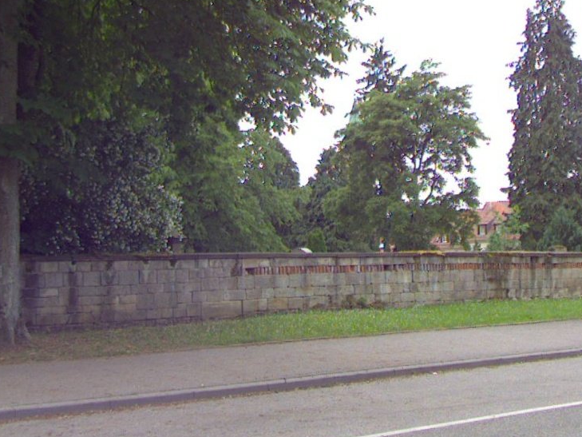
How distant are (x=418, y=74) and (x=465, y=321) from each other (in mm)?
41941

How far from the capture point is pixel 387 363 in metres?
10.6

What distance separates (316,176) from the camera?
71472mm

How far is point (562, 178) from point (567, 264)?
1320 inches

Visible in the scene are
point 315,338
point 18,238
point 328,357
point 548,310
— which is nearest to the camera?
point 328,357

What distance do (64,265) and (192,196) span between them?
23.2m

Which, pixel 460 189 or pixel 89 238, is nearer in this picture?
pixel 89 238

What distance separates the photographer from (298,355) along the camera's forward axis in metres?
10.8

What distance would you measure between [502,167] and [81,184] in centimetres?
4723

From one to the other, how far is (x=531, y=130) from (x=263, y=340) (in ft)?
154

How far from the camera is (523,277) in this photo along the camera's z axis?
72.4 feet

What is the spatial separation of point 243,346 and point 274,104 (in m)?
3.74

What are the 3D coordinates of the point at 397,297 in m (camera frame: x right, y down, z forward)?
(2.56, 1.83, 19.13)

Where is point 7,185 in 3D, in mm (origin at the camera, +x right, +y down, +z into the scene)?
(-4396, -483, 11994)

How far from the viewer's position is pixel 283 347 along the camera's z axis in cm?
1170

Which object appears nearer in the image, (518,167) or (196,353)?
(196,353)

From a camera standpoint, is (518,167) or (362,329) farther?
(518,167)

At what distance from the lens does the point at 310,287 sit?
17604 millimetres

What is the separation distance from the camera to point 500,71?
58.6 metres

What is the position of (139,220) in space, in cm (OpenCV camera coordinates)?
(-317, 5, 1623)

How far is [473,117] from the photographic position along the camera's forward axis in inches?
2318

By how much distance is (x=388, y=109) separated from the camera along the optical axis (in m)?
53.1

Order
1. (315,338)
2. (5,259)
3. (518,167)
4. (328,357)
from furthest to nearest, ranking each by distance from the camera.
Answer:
1. (518,167)
2. (315,338)
3. (5,259)
4. (328,357)
